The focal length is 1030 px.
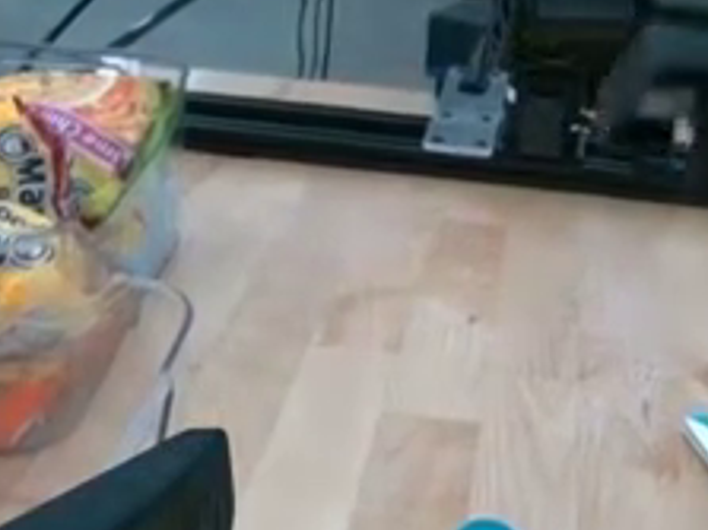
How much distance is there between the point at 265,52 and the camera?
11.166 ft

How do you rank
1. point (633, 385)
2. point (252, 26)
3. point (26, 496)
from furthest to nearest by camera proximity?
point (252, 26) → point (633, 385) → point (26, 496)

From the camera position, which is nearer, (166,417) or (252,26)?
(166,417)

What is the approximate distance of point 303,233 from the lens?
2.141 ft

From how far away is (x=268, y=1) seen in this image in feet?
12.912

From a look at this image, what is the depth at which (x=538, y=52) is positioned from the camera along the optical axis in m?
0.710

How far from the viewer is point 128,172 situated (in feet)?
1.867

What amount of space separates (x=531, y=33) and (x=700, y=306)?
220mm

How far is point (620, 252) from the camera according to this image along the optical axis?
2.096 feet

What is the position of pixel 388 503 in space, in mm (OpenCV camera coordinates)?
(16, 101, 434)

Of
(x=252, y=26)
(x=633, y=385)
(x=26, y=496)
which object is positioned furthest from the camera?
(x=252, y=26)

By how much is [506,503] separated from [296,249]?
0.250 m

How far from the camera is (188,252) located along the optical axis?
628 mm

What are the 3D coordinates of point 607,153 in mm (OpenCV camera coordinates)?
(186, -81, 734)

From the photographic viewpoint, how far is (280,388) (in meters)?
0.507

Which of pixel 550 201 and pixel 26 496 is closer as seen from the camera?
pixel 26 496

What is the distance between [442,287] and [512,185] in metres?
0.157

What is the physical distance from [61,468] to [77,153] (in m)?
0.174

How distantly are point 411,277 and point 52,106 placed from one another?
0.712 feet

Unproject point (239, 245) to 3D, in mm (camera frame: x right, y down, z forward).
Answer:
(-67, -11, 637)

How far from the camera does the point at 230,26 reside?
143.33 inches

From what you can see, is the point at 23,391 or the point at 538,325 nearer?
the point at 23,391

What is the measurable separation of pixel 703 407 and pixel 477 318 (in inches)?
5.23
